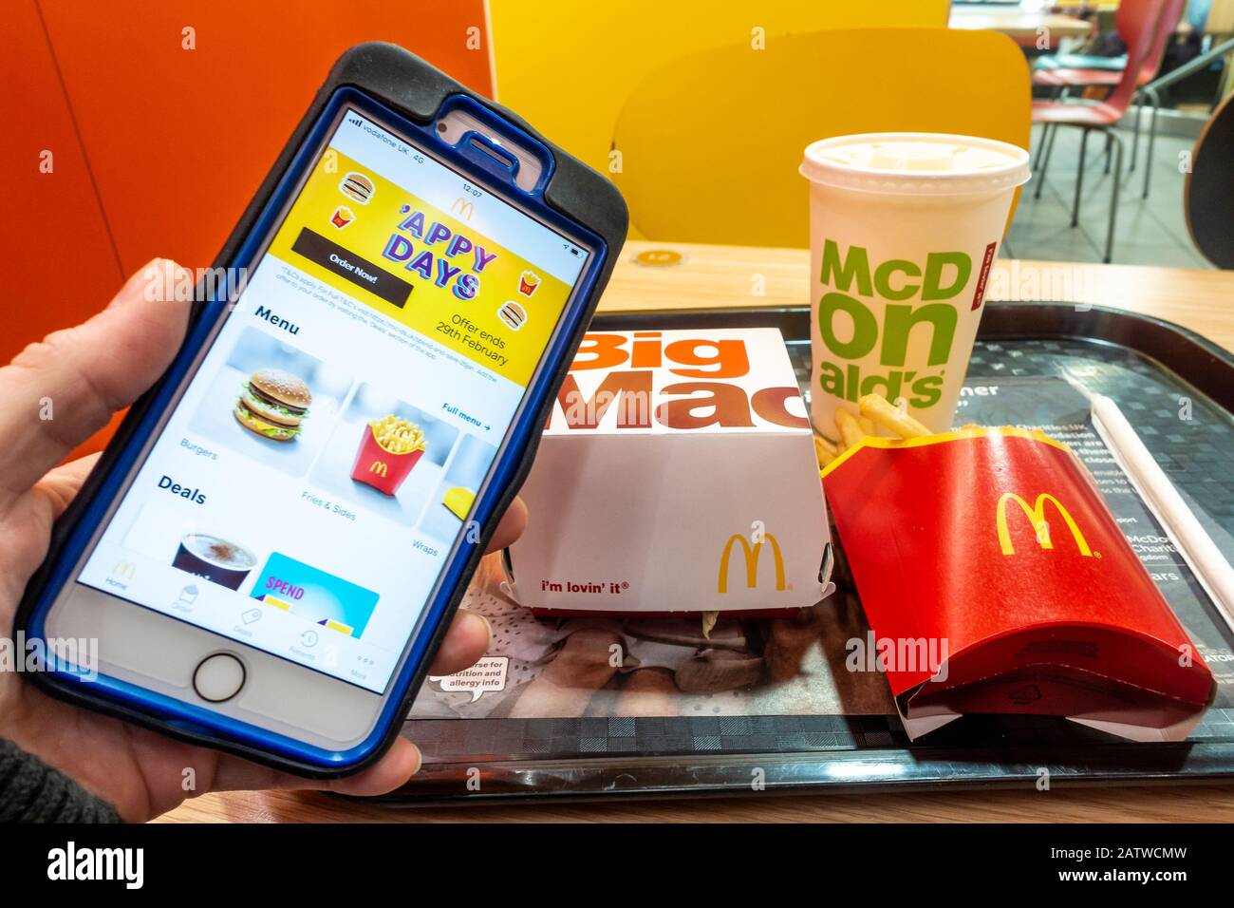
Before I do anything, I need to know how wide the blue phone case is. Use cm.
9.2
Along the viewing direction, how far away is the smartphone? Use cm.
24.5
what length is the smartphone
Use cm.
17.5
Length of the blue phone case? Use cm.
17.6
